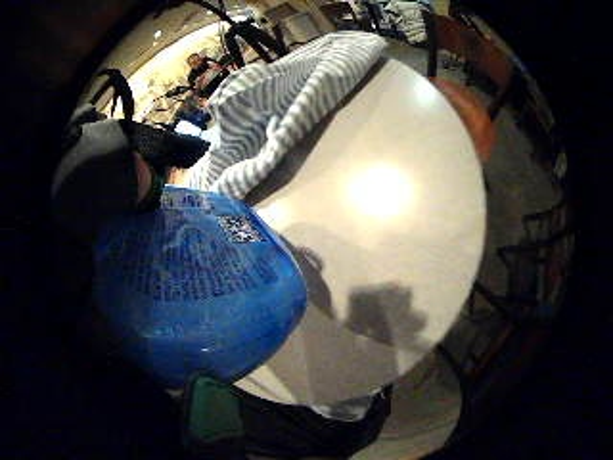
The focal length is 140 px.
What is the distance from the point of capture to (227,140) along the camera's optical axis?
0.130m

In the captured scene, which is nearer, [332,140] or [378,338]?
[378,338]

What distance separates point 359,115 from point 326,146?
1.84 inches

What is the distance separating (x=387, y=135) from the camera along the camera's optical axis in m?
0.102

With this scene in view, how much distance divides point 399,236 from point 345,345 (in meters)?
0.096

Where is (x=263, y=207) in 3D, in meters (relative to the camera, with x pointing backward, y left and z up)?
(-0.151, 0.052, 0.015)

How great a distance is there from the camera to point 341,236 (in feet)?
0.356

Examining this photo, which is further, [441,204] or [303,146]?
[303,146]

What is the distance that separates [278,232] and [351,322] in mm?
101

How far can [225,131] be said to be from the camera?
117 mm

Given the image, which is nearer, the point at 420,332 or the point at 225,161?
the point at 420,332

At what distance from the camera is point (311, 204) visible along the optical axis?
126 millimetres

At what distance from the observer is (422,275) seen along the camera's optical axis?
0.077 meters

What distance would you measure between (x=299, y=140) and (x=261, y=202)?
0.080 meters

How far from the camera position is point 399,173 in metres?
0.095

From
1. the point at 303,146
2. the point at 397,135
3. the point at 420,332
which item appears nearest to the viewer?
the point at 420,332

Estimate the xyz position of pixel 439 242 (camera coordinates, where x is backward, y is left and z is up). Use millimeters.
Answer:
(-75, -86, -14)

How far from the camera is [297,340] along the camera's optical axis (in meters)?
0.109

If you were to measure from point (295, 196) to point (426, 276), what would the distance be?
0.407 ft

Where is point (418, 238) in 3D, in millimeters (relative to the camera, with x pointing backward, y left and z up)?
(-83, -73, -12)

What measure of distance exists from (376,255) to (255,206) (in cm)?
13.2

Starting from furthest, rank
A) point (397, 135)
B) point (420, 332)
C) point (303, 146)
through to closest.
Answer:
1. point (303, 146)
2. point (397, 135)
3. point (420, 332)

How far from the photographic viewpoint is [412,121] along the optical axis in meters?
0.092
